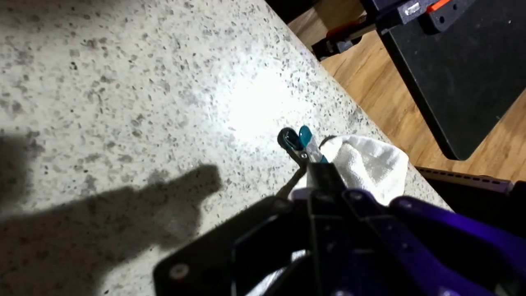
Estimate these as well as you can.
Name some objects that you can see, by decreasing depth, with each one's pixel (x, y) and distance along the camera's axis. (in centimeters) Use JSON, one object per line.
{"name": "black flat panel", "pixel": [462, 79], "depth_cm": 36.0}
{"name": "white cloth", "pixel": [378, 167], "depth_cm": 27.1}

